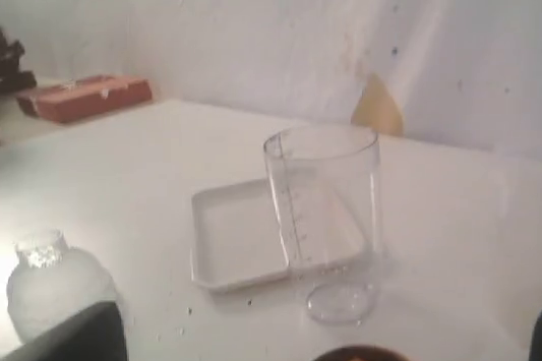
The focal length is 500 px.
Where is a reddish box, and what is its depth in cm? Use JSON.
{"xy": [86, 97], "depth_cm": 117.1}
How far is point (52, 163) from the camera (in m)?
0.952
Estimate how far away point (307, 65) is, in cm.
90.5
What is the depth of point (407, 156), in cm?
80.4
